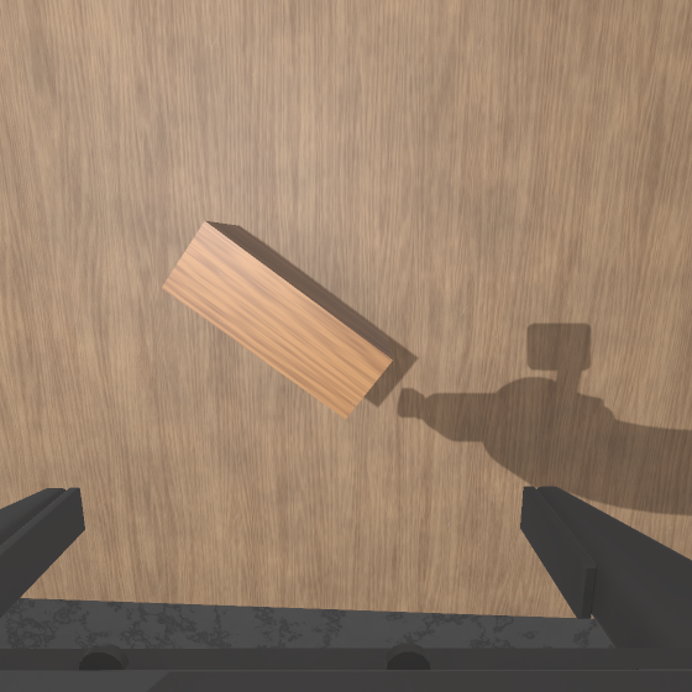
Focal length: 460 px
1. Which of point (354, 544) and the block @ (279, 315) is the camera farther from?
point (354, 544)
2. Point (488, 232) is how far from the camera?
41.7 cm
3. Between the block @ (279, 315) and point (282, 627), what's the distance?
130.5 cm
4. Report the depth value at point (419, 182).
41.0 cm
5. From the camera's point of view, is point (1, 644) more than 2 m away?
no
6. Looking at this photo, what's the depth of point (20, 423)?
47.6 cm
